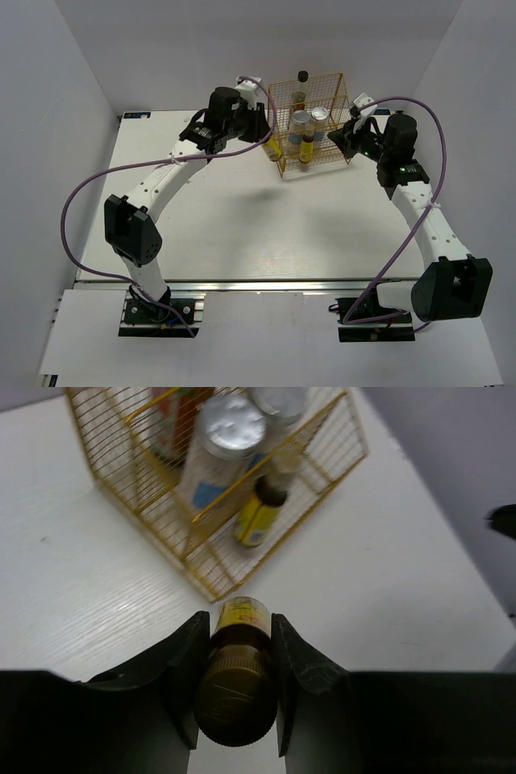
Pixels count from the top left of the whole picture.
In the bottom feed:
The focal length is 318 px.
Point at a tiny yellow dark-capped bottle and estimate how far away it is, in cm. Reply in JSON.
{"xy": [240, 665], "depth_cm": 9.6}
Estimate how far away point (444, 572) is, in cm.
55.9
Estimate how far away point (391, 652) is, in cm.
48.9
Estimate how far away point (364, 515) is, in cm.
52.9
